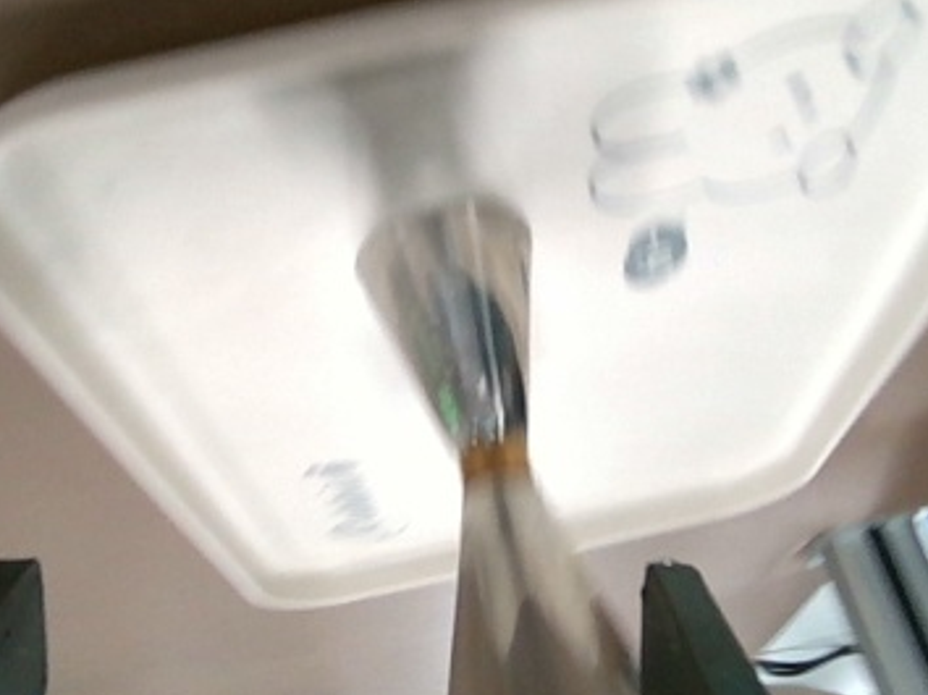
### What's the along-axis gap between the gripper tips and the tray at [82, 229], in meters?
I'd say 0.039 meters.

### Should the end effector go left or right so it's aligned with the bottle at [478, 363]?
Right, judging by the image.

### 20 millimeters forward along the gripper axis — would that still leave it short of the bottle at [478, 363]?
Yes

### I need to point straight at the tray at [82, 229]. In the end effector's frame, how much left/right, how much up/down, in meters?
To center the tray at [82, 229] on the tool axis, the gripper moves 0.053 meters left and 0.061 meters up.

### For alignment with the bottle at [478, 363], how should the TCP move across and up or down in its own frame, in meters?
The gripper should go 0.025 meters right and 0.033 meters up.

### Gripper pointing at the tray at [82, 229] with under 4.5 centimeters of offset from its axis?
No

